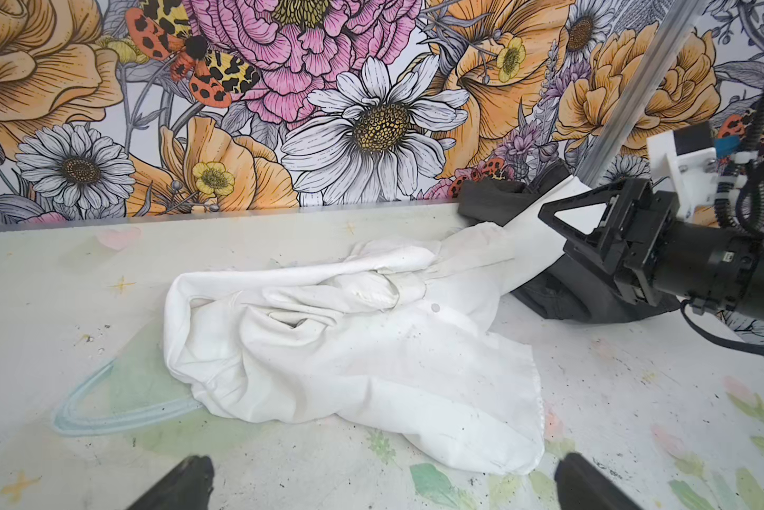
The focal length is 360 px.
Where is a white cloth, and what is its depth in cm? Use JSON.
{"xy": [363, 340], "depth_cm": 40.5}
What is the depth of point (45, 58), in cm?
41.6
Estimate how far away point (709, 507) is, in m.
0.384
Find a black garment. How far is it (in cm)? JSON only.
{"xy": [571, 291], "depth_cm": 52.5}
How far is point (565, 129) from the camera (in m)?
0.781
